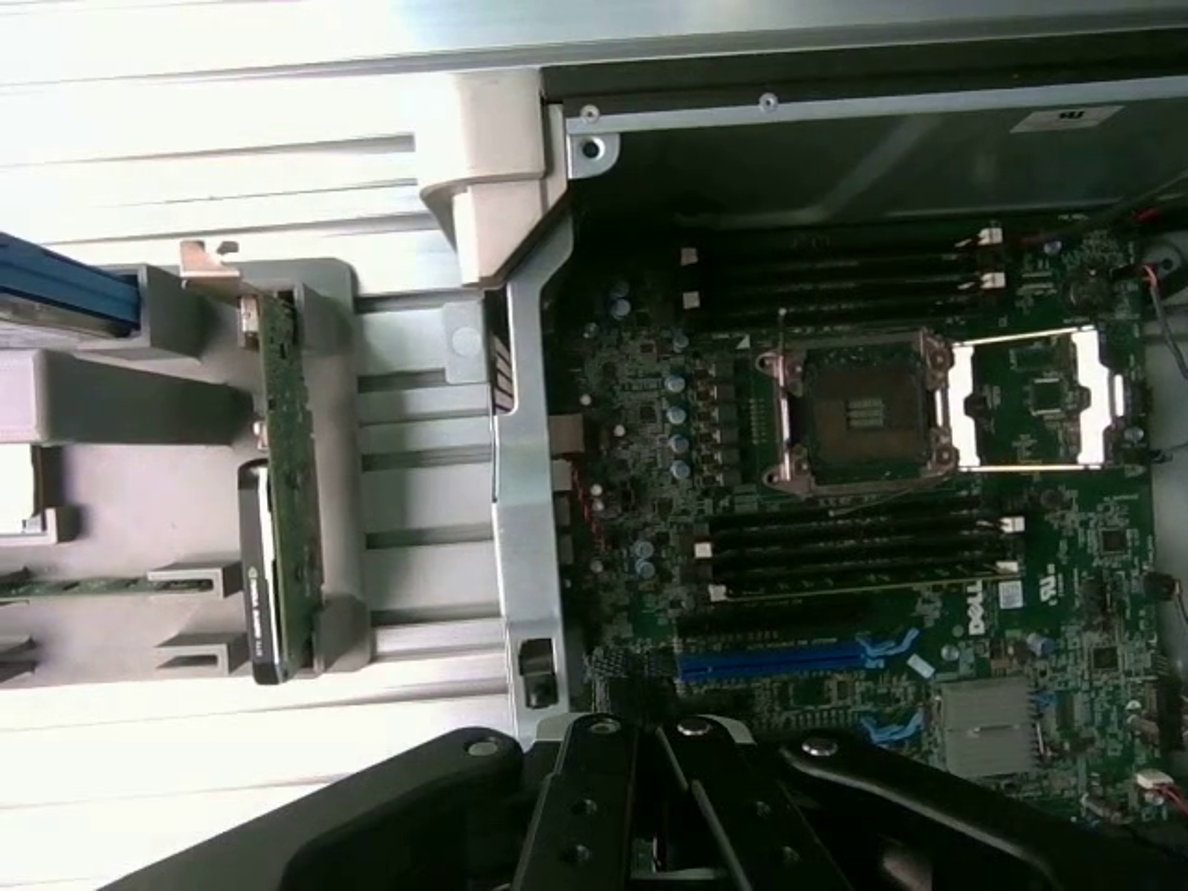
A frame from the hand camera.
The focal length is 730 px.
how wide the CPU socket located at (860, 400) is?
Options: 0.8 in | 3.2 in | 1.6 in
3.2 in
